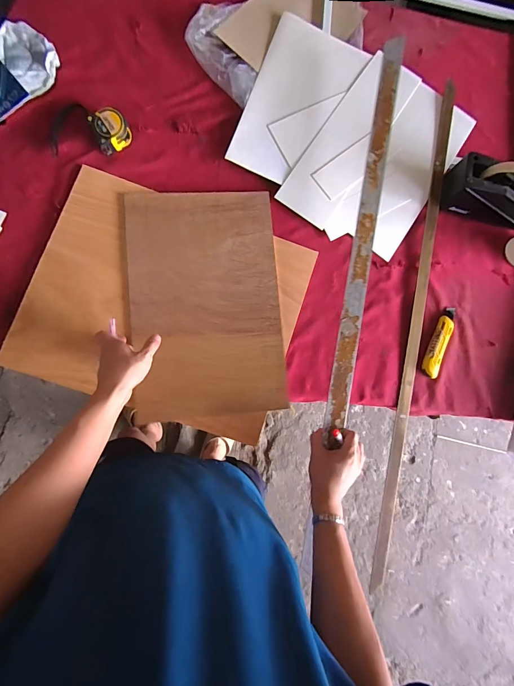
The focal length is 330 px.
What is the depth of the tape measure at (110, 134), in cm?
61.9
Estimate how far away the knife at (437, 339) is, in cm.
66.6
